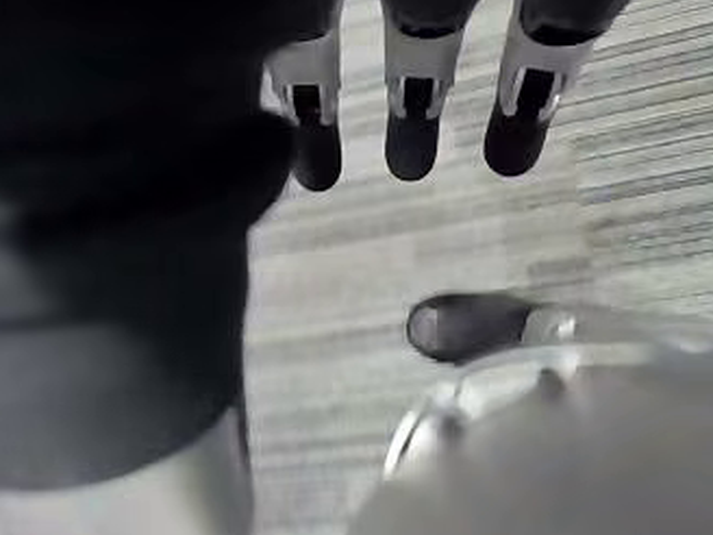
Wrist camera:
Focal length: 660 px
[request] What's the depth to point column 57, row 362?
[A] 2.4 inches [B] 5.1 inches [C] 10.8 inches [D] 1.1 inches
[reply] A
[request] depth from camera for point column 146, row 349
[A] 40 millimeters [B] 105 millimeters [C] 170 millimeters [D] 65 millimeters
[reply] D
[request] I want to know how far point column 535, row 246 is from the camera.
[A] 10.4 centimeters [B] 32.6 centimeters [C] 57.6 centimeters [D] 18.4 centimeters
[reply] C
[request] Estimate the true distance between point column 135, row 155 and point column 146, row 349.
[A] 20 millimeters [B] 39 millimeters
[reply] A
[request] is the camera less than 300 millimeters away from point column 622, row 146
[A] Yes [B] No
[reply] B
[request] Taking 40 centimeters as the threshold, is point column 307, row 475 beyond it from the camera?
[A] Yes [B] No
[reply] A
